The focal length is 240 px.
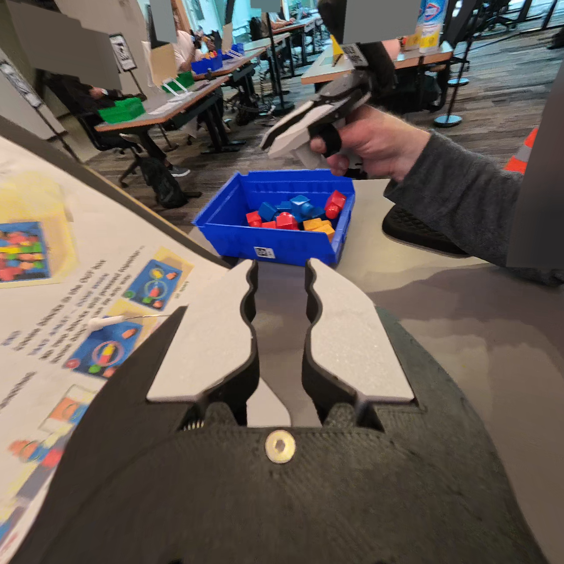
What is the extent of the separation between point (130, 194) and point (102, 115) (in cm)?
95.1

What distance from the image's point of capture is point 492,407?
0.28 metres

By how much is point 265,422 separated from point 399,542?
31.6 centimetres

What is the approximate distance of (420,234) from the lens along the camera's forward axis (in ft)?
1.50

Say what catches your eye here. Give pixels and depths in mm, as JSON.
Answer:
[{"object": "table", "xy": [427, 320], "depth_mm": 364}]

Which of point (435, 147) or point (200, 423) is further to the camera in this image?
point (435, 147)

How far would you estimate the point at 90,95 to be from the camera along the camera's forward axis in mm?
2257

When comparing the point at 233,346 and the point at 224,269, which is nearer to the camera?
the point at 233,346

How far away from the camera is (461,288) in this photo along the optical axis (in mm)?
388

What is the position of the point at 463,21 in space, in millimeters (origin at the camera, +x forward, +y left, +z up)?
(1366, -1050, 1506)

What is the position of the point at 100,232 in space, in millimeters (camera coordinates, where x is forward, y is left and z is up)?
(213, 164, 45)

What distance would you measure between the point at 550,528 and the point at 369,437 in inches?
13.46

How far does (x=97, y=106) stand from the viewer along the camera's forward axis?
2.26 m

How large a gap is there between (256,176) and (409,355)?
23.42 inches

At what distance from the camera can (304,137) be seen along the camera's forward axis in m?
0.29

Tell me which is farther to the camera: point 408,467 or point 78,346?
point 78,346

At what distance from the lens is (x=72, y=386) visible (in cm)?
17.0

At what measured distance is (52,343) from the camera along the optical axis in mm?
173
